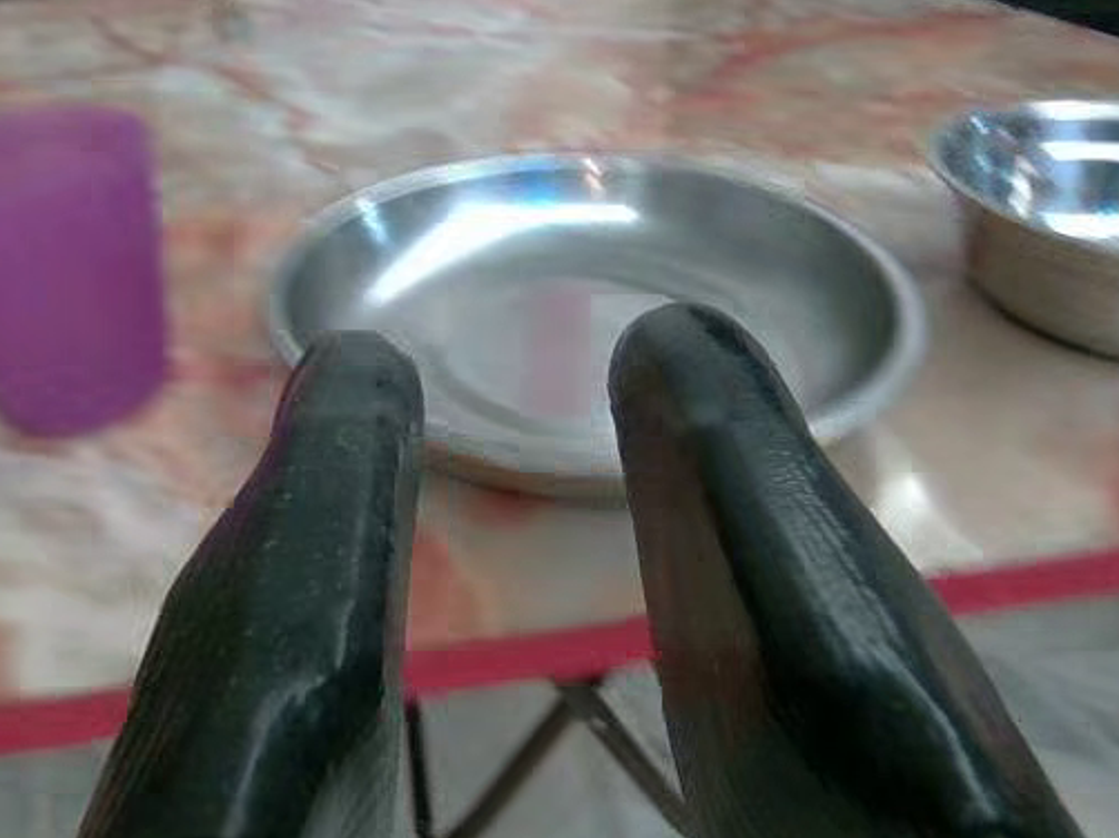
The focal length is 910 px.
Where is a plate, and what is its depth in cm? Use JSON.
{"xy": [594, 297], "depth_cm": 31.9}
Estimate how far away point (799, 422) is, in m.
0.08
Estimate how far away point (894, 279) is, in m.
0.27
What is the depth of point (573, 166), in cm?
34.9
